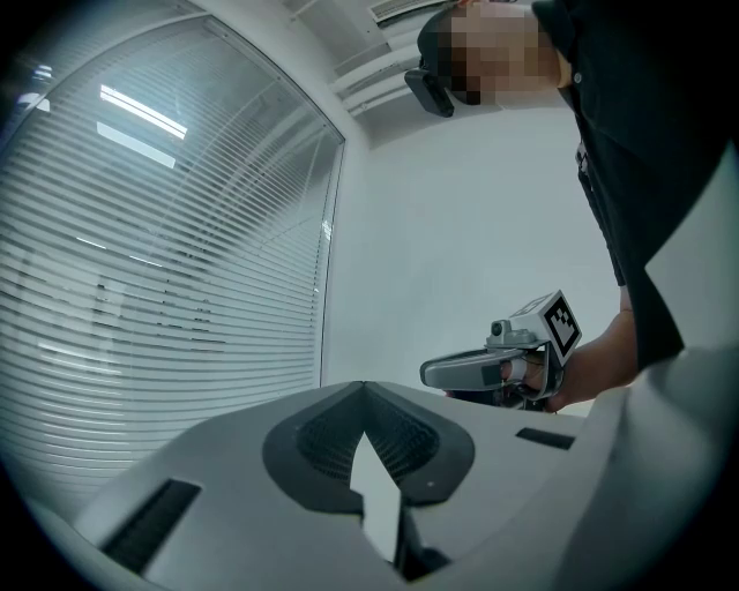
1. Report the depth value at point <291, 284>. I need it in mm. Number only.
564
2. How much distance separates the camera from point <478, 225> (mm)? Number only.
617
3. How far from the camera would you say point <342, 351> is (mm)? Number only.
662
4. Report the point-to-point distance between point <478, 225> and point <291, 221>. I need it in mm. Number only.
733
